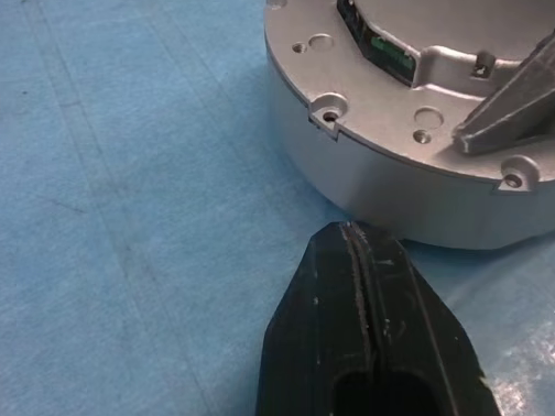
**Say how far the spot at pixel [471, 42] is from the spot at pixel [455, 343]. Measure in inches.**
2.3

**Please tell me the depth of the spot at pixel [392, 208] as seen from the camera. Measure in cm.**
8.9

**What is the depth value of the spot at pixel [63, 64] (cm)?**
14.4

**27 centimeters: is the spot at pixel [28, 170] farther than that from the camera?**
No.

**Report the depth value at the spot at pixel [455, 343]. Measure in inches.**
2.4

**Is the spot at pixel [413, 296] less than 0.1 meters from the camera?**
Yes.

